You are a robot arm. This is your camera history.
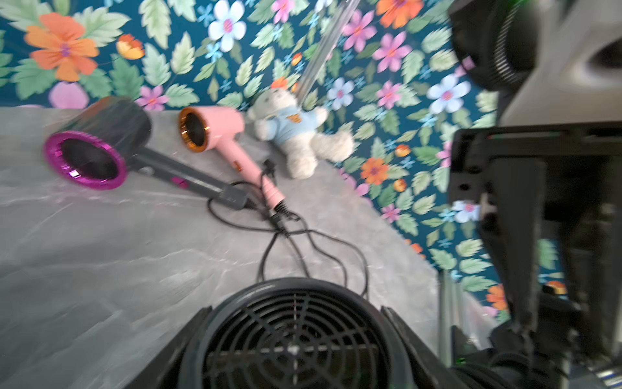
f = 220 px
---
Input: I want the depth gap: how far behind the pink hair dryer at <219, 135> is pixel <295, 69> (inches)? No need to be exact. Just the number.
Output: 11
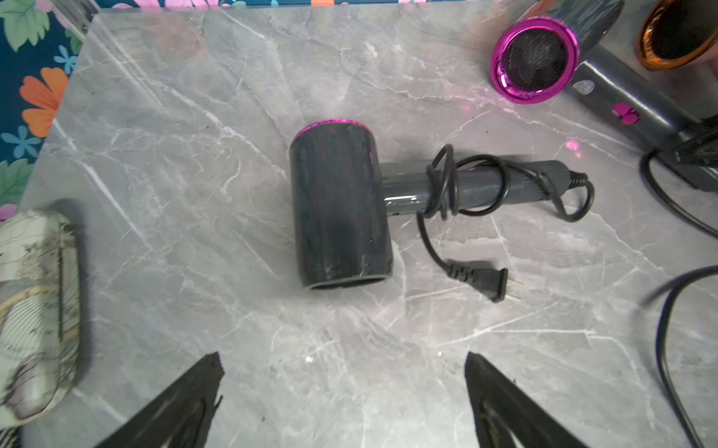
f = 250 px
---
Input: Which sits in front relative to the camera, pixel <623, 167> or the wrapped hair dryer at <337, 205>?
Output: wrapped hair dryer at <337, 205>
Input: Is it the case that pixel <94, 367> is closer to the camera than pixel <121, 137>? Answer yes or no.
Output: Yes
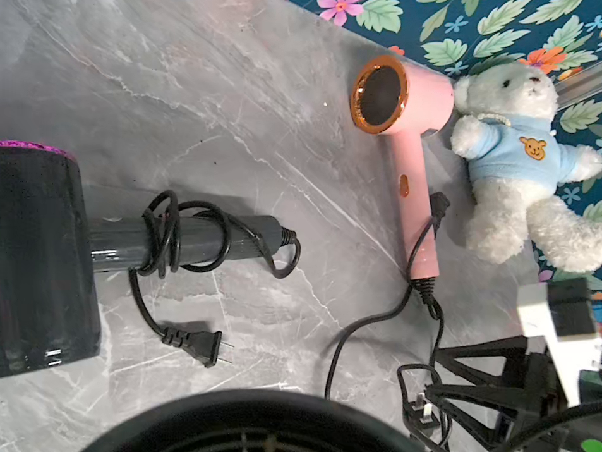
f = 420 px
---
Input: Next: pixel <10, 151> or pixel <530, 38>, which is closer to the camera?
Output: pixel <10, 151>
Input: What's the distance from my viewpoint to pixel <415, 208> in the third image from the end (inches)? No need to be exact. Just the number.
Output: 27
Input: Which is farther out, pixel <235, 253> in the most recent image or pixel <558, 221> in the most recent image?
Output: pixel <558, 221> in the most recent image
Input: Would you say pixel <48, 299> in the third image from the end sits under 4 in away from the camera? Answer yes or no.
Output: No
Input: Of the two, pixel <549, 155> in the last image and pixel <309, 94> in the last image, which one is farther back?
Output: pixel <549, 155> in the last image
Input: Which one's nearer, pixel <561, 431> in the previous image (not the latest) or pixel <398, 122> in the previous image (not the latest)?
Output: pixel <561, 431> in the previous image (not the latest)
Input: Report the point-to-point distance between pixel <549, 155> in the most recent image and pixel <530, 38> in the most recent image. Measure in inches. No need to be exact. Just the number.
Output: 7
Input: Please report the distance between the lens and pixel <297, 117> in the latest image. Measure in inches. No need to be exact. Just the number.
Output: 18
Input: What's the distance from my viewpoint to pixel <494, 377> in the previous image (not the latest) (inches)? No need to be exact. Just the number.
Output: 3
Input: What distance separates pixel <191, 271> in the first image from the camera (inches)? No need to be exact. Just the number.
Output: 11
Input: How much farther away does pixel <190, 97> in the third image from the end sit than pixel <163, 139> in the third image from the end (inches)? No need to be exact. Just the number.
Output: 3
